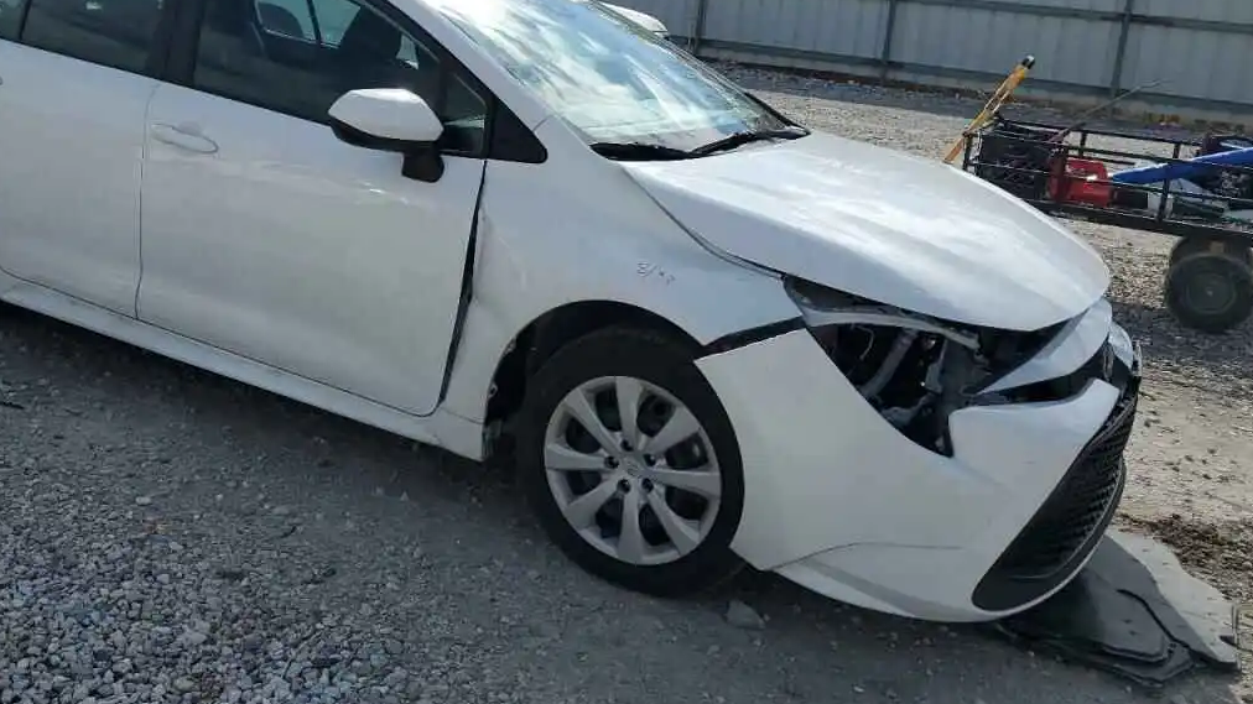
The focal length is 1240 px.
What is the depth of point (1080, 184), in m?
6.695
